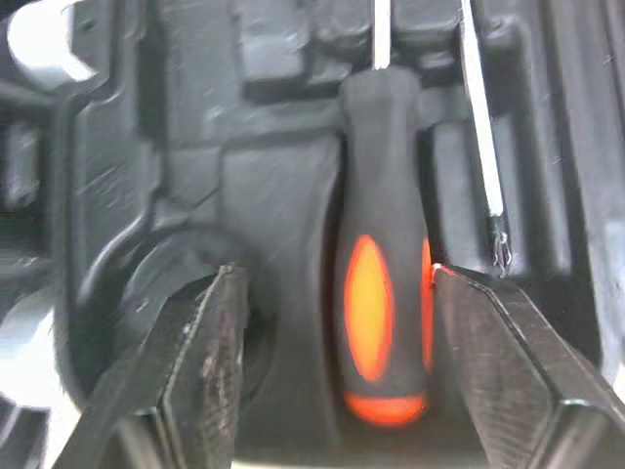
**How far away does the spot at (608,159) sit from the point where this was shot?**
Somewhere near 3.5 in.

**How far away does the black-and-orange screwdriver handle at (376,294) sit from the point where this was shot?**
Somewhere near 3.5 in.

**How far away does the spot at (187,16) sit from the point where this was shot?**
Somewhere near 5.1 in.

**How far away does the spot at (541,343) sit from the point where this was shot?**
Somewhere near 2.4 in.

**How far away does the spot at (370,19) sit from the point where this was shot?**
Somewhere near 4.3 in.

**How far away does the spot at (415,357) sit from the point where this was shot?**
Somewhere near 3.4 in.

